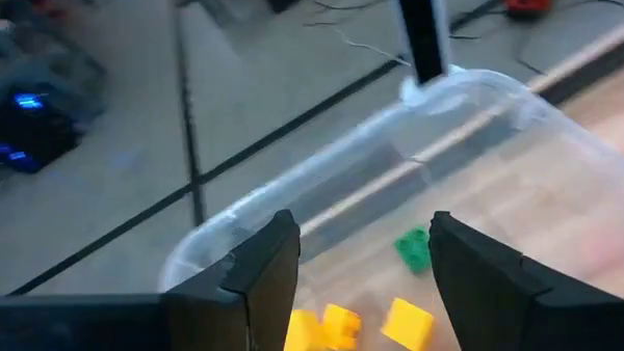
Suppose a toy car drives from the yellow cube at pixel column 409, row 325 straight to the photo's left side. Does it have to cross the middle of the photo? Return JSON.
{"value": "yes"}
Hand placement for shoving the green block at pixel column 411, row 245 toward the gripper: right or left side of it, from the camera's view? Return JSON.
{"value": "right"}
